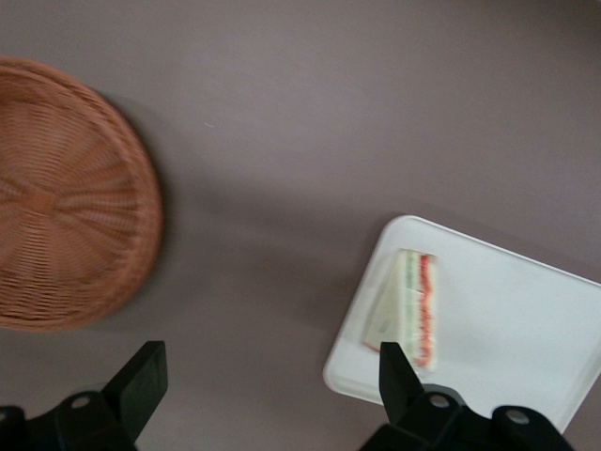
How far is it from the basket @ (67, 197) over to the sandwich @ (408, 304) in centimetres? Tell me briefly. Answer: Around 41.8 cm.
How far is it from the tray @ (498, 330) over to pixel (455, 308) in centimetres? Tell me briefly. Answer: Around 7.1 cm.
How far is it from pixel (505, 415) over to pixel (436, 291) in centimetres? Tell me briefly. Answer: Around 40.5 cm.
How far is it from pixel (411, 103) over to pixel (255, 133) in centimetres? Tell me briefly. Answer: Around 18.7 cm.
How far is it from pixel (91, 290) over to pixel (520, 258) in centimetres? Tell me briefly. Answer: Around 54.3 cm.
